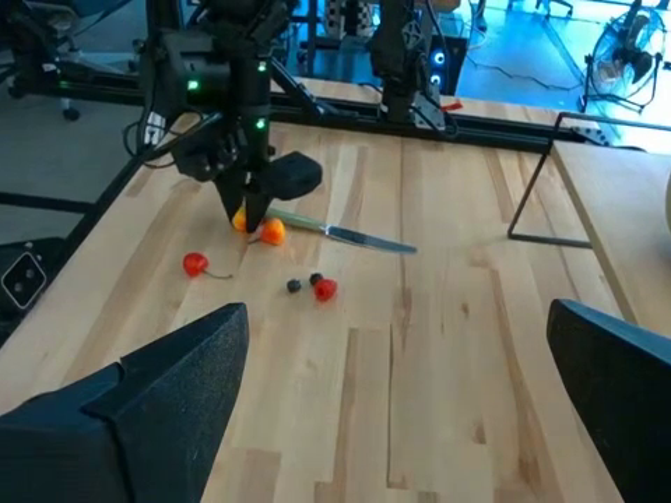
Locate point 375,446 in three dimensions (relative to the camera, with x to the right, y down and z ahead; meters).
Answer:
(0.034, 0.165, 0.384)

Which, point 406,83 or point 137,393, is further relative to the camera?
point 406,83

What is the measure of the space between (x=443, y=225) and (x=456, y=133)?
8.96 inches

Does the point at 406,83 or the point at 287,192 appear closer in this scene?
the point at 287,192

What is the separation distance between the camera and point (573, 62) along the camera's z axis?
3.208 meters

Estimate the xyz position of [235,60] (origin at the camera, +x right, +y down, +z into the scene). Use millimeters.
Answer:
(-94, -182, 439)

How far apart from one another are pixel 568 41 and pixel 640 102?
3.160 ft

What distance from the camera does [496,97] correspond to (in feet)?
9.051

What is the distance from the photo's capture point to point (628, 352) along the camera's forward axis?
8.0 cm

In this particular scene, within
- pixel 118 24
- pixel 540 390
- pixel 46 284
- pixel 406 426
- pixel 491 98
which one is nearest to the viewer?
pixel 406 426

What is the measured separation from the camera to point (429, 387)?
0.426 meters

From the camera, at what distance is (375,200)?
2.077ft

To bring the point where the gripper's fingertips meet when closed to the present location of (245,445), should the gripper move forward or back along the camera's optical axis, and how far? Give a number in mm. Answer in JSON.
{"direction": "forward", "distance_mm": 272}

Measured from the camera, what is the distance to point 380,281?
52.2 cm

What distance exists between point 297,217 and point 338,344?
0.630 ft

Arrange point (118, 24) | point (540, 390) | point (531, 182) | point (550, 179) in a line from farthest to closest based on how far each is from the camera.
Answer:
point (118, 24) > point (550, 179) > point (531, 182) > point (540, 390)

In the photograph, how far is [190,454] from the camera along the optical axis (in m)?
0.081

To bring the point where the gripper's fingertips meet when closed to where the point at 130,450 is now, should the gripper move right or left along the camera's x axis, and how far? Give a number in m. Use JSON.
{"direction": "left", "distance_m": 0.046}

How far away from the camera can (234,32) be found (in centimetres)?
42.5

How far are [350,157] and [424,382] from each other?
0.393 m

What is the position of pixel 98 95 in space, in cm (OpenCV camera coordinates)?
(-40.4, -26.7, 80.2)

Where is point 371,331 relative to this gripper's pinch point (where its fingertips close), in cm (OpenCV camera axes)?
(2.0, 6.5, 36.2)

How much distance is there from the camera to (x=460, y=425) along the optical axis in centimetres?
40.0

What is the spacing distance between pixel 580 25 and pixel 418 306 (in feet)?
14.018

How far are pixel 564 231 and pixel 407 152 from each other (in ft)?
0.880

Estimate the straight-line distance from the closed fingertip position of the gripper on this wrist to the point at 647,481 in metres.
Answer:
0.054
